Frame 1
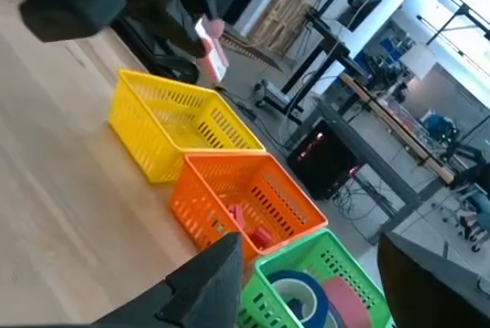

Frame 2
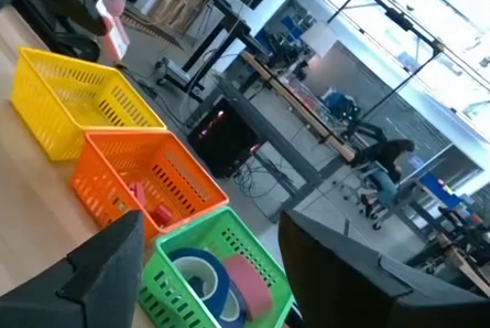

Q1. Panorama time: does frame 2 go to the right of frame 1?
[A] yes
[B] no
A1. [A] yes

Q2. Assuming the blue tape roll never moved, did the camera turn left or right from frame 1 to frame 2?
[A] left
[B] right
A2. [B] right

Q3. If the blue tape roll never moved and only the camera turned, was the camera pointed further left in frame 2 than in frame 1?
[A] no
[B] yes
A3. [A] no

